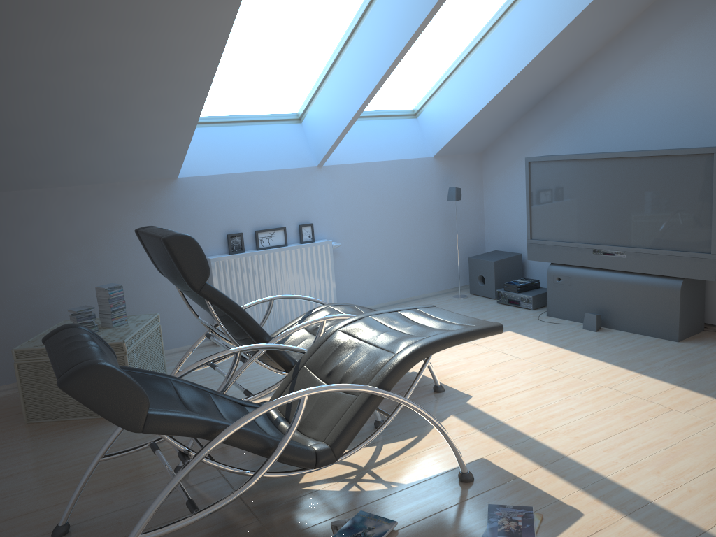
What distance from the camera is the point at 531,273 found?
21.6ft

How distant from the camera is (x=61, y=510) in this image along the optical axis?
2.99m

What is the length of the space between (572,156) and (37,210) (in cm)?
433

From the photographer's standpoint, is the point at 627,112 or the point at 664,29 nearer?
the point at 664,29

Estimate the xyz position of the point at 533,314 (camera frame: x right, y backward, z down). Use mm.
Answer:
(1628, -5763, 432)

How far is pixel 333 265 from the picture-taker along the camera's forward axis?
5.99 m

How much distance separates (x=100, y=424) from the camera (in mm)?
3993

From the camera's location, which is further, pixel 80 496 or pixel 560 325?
pixel 560 325

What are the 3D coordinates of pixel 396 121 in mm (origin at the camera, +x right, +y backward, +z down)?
(412, -6589, -1564)

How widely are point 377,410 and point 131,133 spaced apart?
2807mm

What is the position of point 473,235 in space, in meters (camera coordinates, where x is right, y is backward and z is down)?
(1.31, -7.01, -0.38)

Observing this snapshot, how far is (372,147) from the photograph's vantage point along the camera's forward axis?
6.29 m

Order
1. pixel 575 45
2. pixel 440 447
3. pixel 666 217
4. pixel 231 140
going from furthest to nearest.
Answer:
pixel 231 140 → pixel 575 45 → pixel 666 217 → pixel 440 447

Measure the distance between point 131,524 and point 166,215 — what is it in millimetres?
2967

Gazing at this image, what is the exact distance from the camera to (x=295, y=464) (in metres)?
2.55

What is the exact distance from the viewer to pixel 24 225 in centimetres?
471

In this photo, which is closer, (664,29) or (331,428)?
(331,428)

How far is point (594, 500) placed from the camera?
8.98 ft

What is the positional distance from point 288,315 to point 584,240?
8.94ft

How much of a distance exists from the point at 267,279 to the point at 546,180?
266 centimetres

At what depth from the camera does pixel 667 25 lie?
4895 millimetres

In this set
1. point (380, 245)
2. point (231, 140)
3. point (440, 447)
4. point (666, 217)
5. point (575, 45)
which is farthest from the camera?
point (380, 245)

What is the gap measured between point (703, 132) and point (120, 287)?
14.9ft
